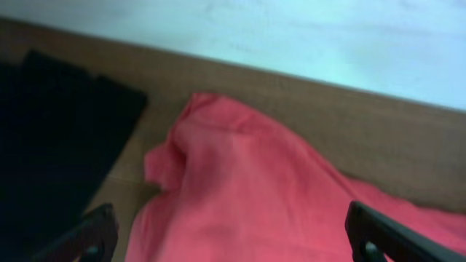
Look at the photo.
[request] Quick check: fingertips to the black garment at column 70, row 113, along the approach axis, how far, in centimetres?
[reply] About 13.4 cm, forward only.
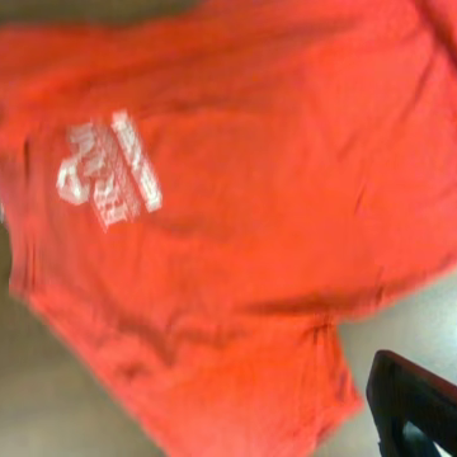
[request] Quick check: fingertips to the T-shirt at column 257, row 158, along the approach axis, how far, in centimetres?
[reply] About 33.2 cm, forward only.
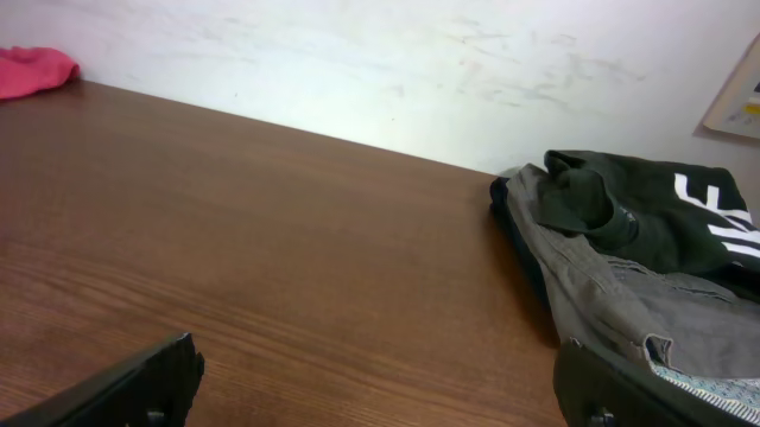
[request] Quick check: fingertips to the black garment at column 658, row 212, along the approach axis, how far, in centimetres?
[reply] About 26.6 cm, forward only.
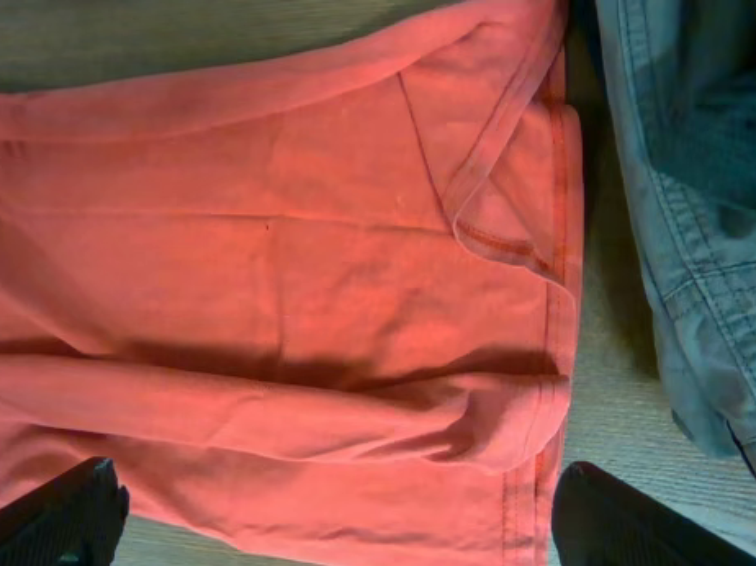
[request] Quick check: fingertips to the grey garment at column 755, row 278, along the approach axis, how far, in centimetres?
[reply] About 10.9 cm, forward only.
